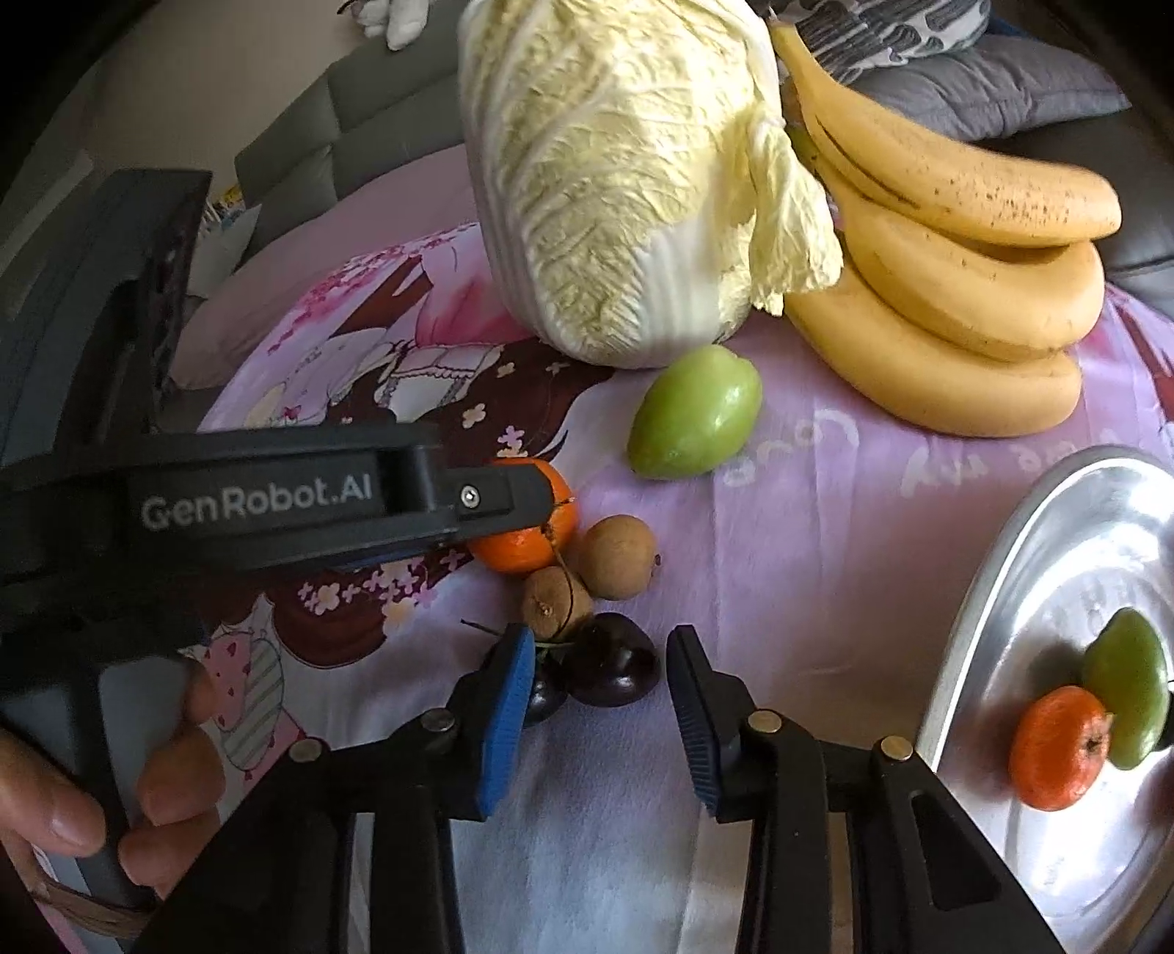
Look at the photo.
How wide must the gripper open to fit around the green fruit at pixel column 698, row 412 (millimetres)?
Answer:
Close to 37mm.
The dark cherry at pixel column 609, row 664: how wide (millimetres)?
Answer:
Something like 28mm.
